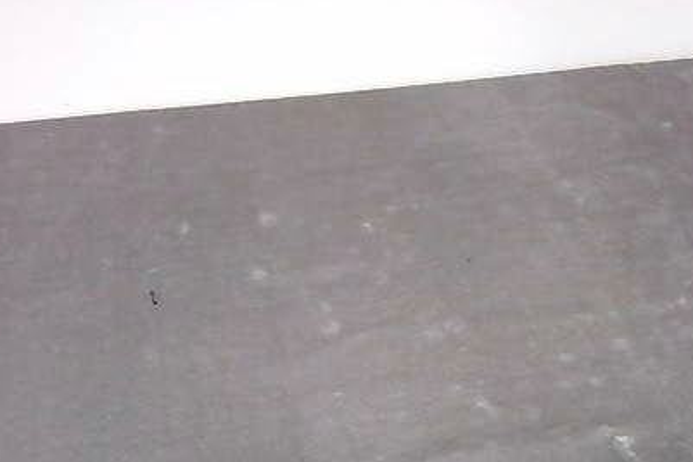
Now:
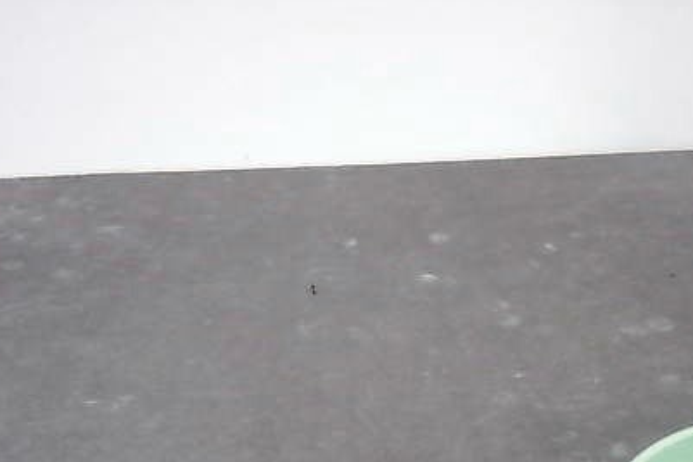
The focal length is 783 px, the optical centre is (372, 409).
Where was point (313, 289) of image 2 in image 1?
[153, 298]
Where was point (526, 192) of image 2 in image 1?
[348, 147]
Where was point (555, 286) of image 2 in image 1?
[370, 280]
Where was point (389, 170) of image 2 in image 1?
[216, 115]
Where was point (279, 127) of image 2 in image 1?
[96, 72]
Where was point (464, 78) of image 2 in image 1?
[281, 16]
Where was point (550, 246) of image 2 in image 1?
[368, 225]
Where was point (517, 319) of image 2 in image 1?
[337, 325]
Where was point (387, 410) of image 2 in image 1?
[228, 445]
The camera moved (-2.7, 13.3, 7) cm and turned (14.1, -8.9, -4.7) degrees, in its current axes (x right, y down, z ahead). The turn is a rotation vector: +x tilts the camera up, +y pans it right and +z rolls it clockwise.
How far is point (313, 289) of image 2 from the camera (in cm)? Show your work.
In image 1: (153, 298)
Lens distortion: small
Corrected for the turn = (153, 298) rotated by (-14.1, 8.9, 4.7) degrees = (283, 480)
Parallax in y = 480 - 289 = 191 px
Pixels from centre = 480 - 409 = 71 px
Depth = (focal length · move down - pixels from centre · move ahead) / parallax = (783 · 13.3 - 71 · 7) / 191 = (10413.9 - 497) / 191 = 9916.9 / 191 = 51.9 cm
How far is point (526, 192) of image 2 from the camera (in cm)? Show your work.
In image 1: (348, 147)
Lens distortion: small
Corrected for the turn = (348, 147) rotated by (-14.1, 8.9, 4.7) degrees = (482, 351)
Parallax in y = 351 - 192 = 159 px
Pixels from centre = 351 - 409 = -58 px
Depth = (focal length · move down - pixels from centre · move ahead) / parallax = (783 · 13.3 - (-58) · 7) / 159 = (10413.9 - (-406)) / 159 = 10819.9 / 159 = 68.0 cm
